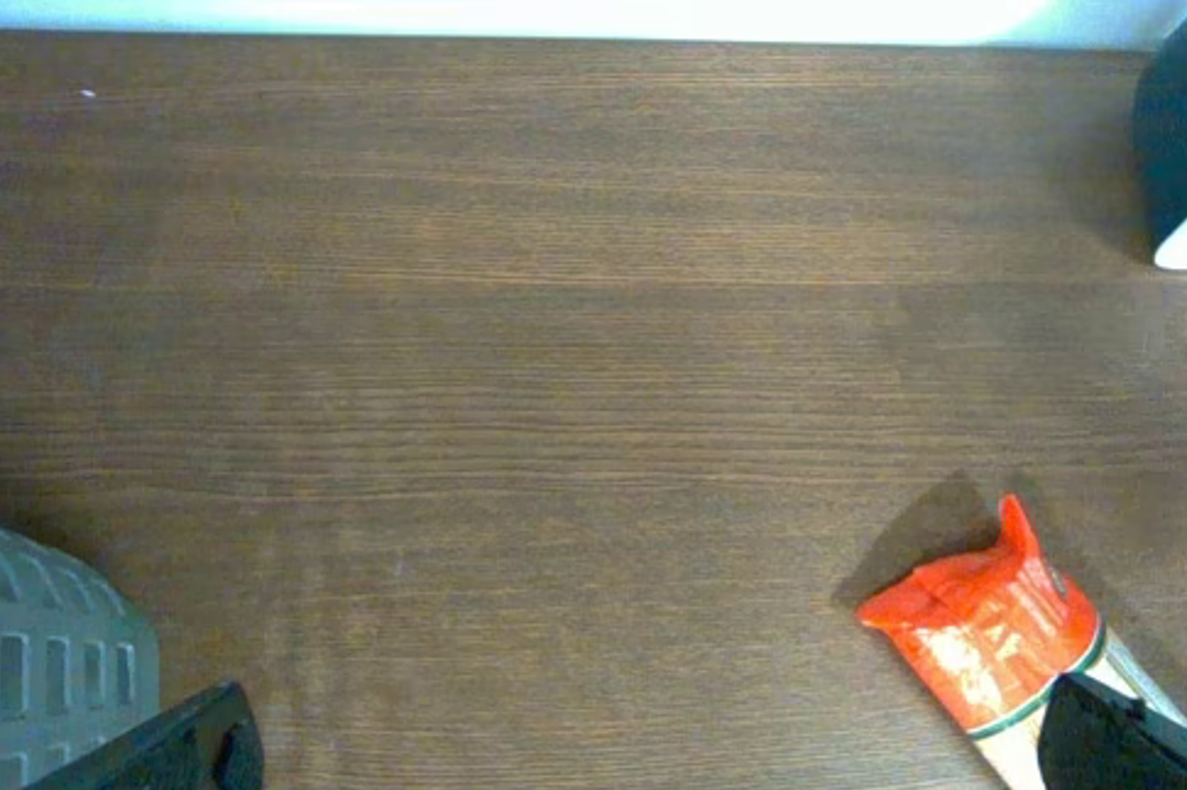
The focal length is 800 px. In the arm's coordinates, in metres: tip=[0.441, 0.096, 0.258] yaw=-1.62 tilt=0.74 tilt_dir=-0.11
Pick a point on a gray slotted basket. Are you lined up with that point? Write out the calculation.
Gray slotted basket: at (13, 649)
Spot straight below the gripper: (617, 683)
Error right in the picture ≈ -0.181 m
Error up in the picture ≈ 0.009 m
Picture right, in the arm's axes = (cos(yaw), sin(yaw)) = (cos(-1.62), sin(-1.62)) = (-0.049, -0.999)
Picture up, in the arm's axes = (-sin(yaw), cos(yaw)) = (0.999, -0.049)
Move = error right × picture right + error up × picture up = -0.181 × (-0.049, -0.999) + 0.009 × (0.999, -0.049) = (0.018, 0.180) m
Goal = tip + move = (0.441, 0.096) + (0.018, 0.180) = (0.459, 0.276) m
Distance to move = √(0.018² + 0.180²) = 0.181 m
Lined up (within 0.02 m)? 0.181 ≥ 0.02, so no
